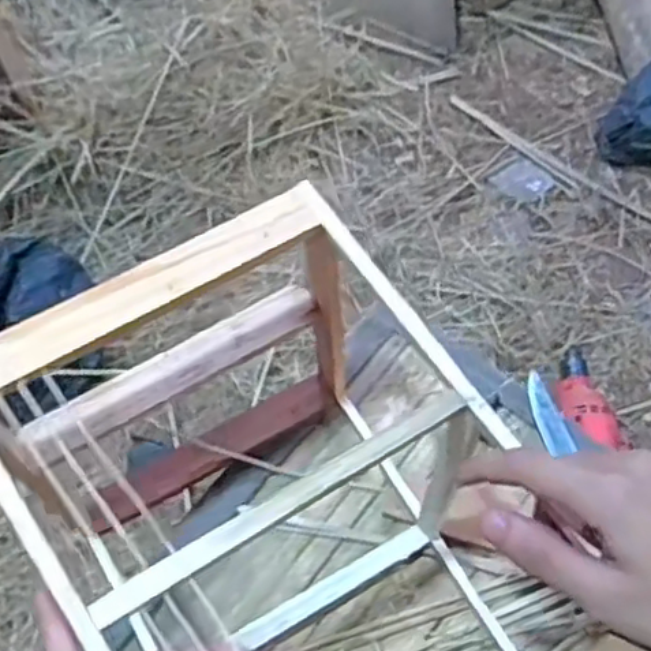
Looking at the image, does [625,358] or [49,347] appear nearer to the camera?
[49,347]

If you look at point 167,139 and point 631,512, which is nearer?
point 631,512

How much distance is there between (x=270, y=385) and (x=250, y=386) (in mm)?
27

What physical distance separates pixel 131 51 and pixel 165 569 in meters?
0.967

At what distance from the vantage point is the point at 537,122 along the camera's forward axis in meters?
1.291

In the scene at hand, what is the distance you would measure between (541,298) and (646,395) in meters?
0.187

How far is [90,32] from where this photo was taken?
4.107ft

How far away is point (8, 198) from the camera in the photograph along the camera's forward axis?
1.209 metres

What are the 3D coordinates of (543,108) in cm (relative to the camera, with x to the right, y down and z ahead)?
(33.5, -32.1, 130.8)

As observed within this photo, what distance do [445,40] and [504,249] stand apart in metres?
0.364

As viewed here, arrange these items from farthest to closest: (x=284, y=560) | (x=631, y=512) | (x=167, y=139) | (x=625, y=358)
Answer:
(x=167, y=139), (x=625, y=358), (x=284, y=560), (x=631, y=512)

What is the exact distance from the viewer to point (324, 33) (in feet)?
4.206

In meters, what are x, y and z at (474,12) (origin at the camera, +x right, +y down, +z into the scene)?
(0.241, -0.481, 1.391)

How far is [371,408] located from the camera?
0.654 m

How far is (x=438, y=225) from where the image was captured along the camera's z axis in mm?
1185

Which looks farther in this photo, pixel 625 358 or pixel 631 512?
pixel 625 358

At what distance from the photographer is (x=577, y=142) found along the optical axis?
1.253 m

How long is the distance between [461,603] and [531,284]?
62.5 centimetres

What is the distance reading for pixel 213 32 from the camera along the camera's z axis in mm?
1212

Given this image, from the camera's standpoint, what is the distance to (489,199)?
3.991ft

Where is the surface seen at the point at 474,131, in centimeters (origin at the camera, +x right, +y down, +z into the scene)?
(22.7, -28.1, 129.2)

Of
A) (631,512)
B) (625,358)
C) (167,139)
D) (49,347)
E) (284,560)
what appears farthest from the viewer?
(167,139)
